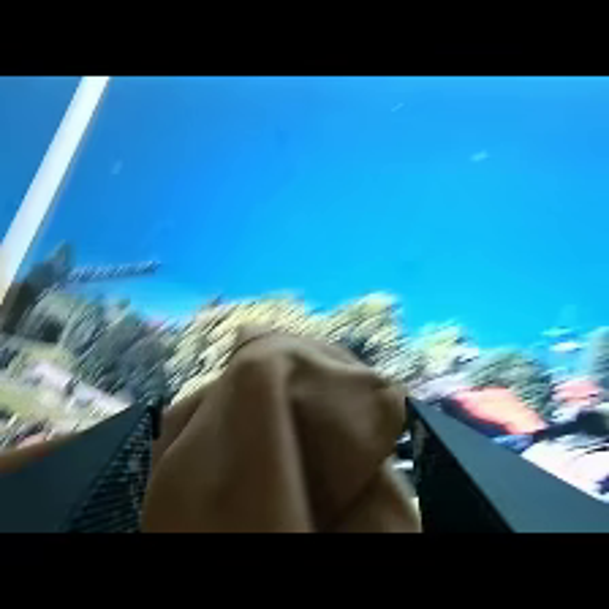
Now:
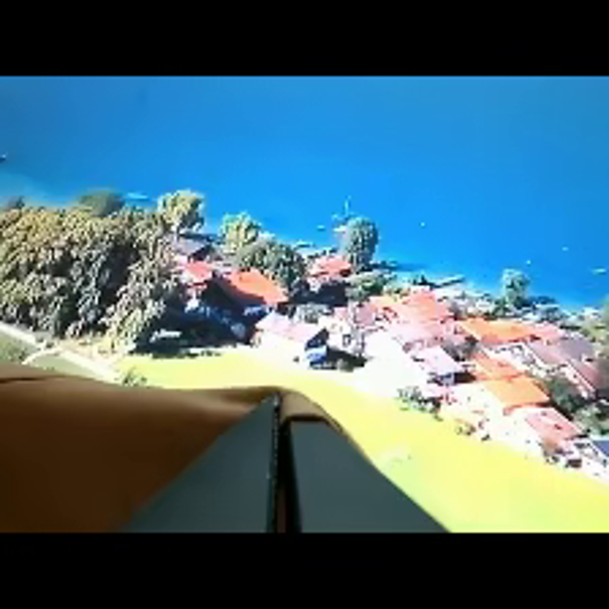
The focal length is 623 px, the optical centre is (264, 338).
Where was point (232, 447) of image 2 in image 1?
on the gripper
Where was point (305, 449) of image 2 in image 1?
on the gripper
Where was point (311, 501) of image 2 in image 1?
on the gripper
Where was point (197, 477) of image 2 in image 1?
on the gripper
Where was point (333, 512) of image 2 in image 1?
on the gripper
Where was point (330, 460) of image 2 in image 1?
on the gripper
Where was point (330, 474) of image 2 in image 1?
on the gripper
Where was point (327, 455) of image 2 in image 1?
on the gripper
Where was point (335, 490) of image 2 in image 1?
on the gripper
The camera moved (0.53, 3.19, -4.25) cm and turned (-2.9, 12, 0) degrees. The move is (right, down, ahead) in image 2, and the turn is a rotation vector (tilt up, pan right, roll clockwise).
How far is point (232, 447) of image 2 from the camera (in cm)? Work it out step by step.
Same point in image 1: it moves with the camera, so can't triangulate
Depth ≈ 13.0 cm
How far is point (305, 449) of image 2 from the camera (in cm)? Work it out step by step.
Same point in image 1: it moves with the camera, so can't triangulate
Depth ≈ 13.1 cm
